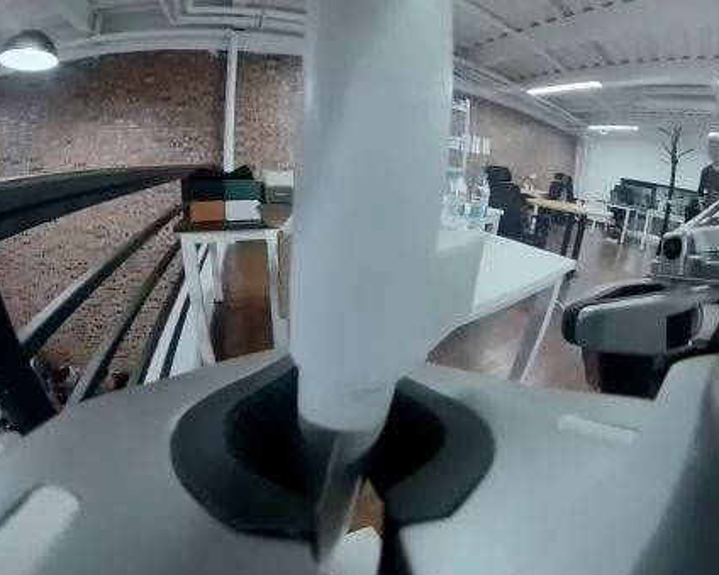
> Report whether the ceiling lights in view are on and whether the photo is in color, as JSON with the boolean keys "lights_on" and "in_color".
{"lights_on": true, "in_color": true}
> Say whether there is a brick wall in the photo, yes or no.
Yes, there is.
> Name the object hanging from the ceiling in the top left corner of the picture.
A dome-shaped pendant lamp
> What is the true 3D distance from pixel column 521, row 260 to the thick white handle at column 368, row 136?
85.2 cm
